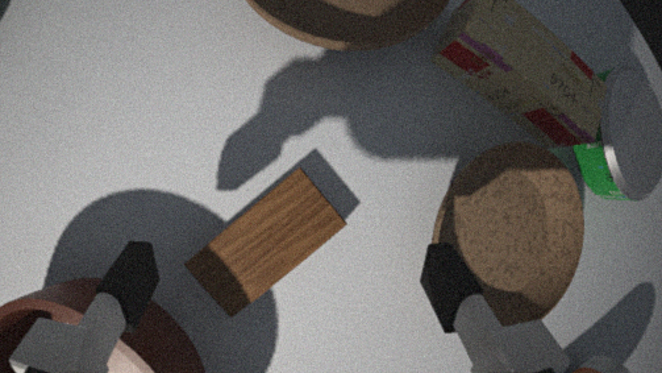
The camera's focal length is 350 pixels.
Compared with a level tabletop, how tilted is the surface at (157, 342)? Roughly 88 deg
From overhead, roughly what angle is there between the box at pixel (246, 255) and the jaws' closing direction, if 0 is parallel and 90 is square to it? Roughly 40 deg
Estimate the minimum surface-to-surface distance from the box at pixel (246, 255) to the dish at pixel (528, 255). Roughly 39 millimeters
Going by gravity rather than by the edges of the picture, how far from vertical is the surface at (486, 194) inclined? Roughly 90 deg
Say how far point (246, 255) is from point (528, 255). Roughly 154 millimeters
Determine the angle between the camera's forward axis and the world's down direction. Roughly 8 deg
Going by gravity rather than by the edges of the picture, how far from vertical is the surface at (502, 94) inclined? Roughly 0 deg
